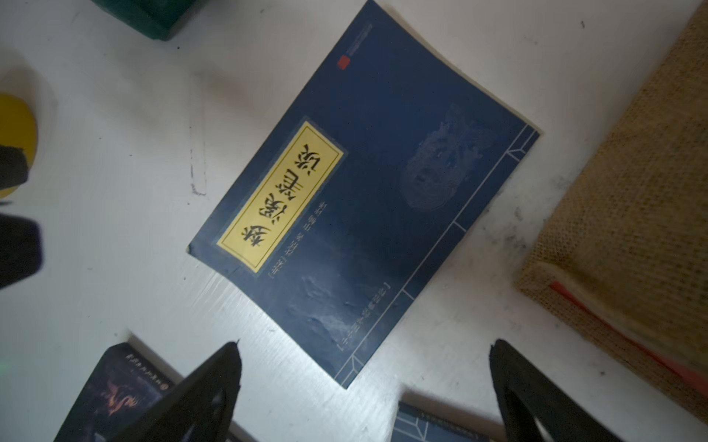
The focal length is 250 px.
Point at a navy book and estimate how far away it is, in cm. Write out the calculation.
Pixel: (363, 183)
Endpoints: (266, 313), (454, 67)
Span in the image = √((454 − 266)² + (313 − 67)²) = 310 px
Actual span ≈ 19.4 cm
Distance = focal length × actual span ÷ span in the image = 250 × 19.4 ÷ 310 = 15.6 cm
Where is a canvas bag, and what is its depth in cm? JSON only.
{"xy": [632, 199], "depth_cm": 10.4}
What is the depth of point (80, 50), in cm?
21.7
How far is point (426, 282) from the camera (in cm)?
15.2
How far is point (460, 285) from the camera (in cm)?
15.7
